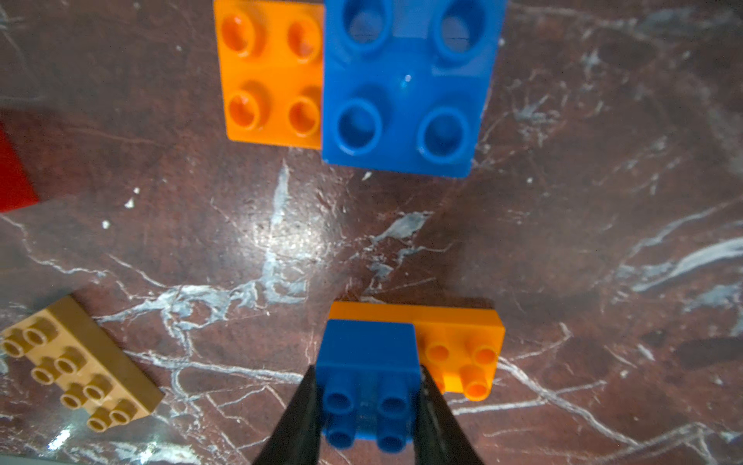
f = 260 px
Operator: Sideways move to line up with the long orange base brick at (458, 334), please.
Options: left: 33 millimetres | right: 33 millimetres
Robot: right: 33 millimetres
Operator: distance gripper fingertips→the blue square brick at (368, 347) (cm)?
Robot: 1.8 centimetres
